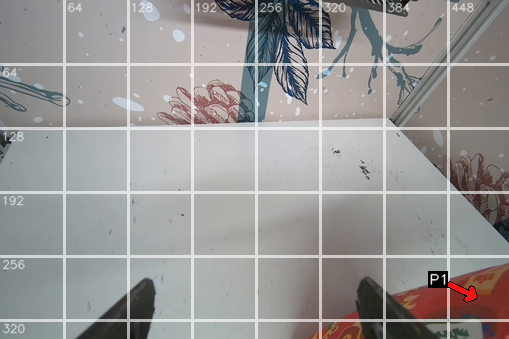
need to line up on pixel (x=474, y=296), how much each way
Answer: Needs 17.6 cm right and 7.2 cm down to point at pixel (x=474, y=296).
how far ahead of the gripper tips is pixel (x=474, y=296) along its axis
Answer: Estimated 4.2 cm.
